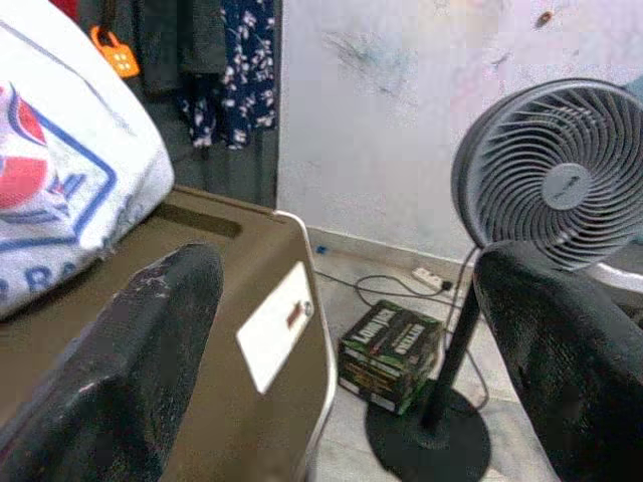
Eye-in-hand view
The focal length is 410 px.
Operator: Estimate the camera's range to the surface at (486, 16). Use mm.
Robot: I'd say 1126 mm.
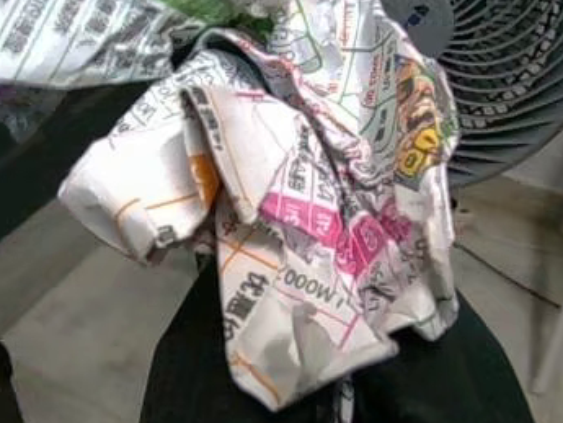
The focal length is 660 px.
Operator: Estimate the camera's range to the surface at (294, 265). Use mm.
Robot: I'd say 66 mm.
